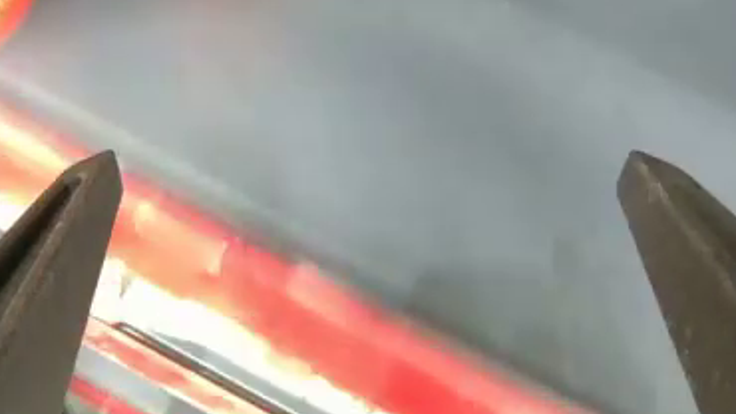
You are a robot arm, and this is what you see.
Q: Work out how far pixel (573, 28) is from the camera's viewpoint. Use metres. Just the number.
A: 0.278
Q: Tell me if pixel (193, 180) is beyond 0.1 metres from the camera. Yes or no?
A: yes
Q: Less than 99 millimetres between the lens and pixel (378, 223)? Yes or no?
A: no
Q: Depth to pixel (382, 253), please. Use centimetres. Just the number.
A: 21.6
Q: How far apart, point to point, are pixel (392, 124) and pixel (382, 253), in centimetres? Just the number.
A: 5.1
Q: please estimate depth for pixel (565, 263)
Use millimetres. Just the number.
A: 229
